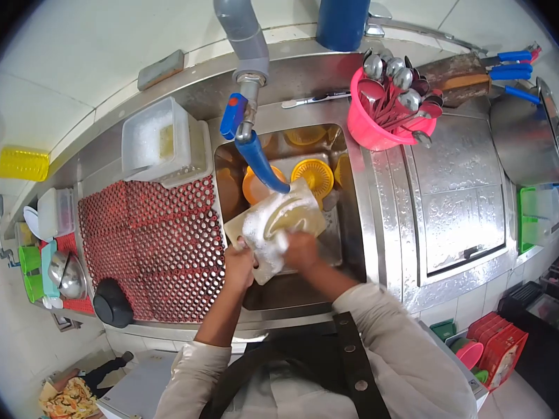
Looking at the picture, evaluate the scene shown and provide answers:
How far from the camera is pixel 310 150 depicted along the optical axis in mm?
706

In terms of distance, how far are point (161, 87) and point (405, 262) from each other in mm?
637

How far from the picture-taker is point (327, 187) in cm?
70.3

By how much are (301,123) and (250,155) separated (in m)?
0.32

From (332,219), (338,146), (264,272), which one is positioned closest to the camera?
(264,272)

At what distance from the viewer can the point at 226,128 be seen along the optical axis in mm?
144

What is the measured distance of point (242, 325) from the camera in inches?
19.49

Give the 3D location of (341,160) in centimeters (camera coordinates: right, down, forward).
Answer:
(18.7, -15.1, 62.6)

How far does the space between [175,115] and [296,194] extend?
0.33m

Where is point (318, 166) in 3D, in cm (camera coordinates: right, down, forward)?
(13.0, -14.5, 70.1)

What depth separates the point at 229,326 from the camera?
0.34 m

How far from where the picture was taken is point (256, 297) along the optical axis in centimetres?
53.3

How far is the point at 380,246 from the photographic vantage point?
43.6 centimetres

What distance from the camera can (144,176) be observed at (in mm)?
364

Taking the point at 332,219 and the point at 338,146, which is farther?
the point at 332,219

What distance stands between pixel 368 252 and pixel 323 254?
0.30 metres

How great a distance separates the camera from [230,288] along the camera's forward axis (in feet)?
1.16

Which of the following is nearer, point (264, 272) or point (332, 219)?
point (264, 272)

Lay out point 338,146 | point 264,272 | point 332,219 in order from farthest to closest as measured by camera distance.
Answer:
point 332,219
point 338,146
point 264,272

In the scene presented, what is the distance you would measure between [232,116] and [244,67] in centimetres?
6.0

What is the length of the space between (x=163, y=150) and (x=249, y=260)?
27.5 cm

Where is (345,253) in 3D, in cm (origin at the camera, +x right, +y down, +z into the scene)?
(22.3, 14.6, 69.2)
